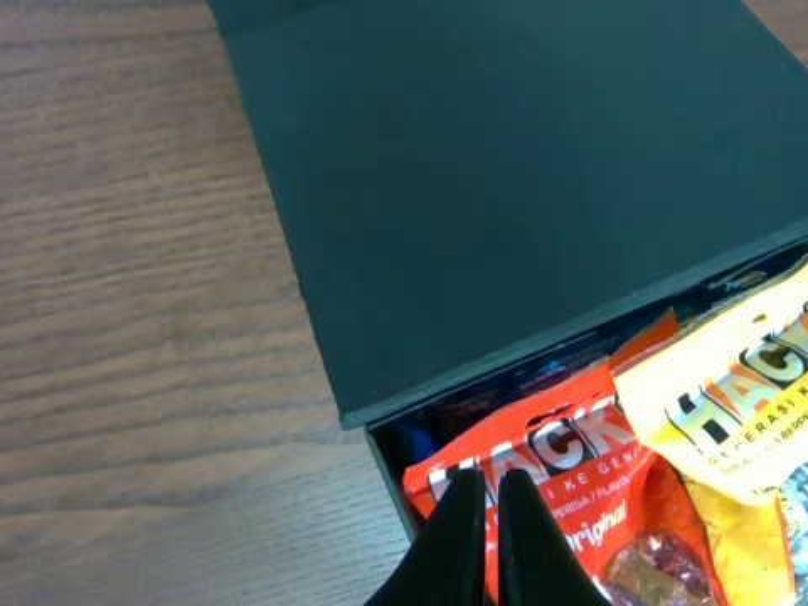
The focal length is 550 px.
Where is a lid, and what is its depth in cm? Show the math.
Location: (539, 157)
Opposite edges: (280, 214), (790, 55)
Apparent size = √((790 - 280)² + (214 - 55)²) = 534 px
Real size ≈ 19.5 cm
Depth = focal length × real size / apparent size = 550 × 19.5 / 534 = 20.1 cm
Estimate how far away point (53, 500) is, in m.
0.22
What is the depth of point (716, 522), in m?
0.20
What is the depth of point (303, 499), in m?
0.24
